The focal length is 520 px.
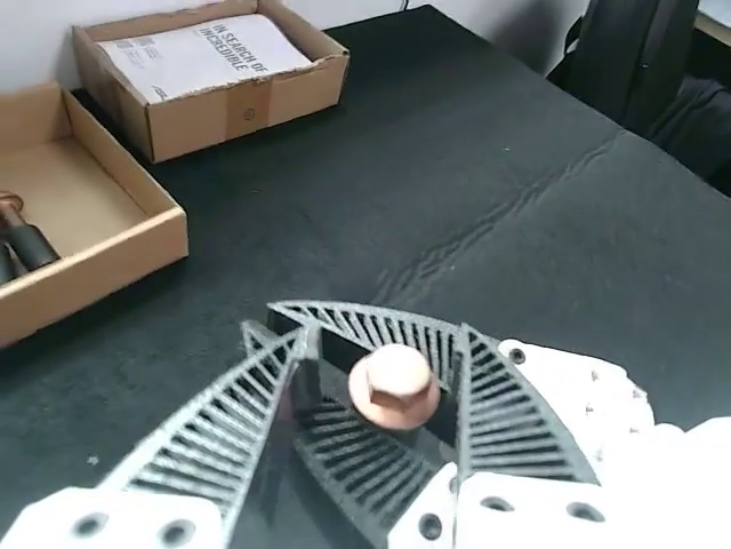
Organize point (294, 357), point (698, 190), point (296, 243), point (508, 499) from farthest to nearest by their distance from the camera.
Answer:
point (698, 190), point (296, 243), point (294, 357), point (508, 499)

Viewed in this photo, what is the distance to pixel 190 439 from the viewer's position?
0.092 metres

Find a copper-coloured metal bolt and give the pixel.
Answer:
(392, 386)

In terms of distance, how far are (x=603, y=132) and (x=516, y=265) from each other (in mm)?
226

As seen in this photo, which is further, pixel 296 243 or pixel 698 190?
pixel 698 190

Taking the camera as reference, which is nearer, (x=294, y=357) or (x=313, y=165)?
(x=294, y=357)

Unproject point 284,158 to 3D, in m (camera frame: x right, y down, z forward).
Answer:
(-0.055, -0.084, 0.405)

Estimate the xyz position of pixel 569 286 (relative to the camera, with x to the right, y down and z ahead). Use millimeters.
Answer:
(159, 15, 387)

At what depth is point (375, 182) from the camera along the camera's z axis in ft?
1.343

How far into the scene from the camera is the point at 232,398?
0.102 metres

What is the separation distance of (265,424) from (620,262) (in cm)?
38.8

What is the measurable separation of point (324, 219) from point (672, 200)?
0.325 meters

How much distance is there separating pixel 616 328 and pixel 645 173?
195mm

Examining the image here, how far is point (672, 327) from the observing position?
389 millimetres

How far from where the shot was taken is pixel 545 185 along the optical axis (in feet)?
1.471

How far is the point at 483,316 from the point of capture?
35.3 centimetres

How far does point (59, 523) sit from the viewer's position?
7.0 centimetres

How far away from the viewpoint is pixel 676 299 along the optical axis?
405 millimetres
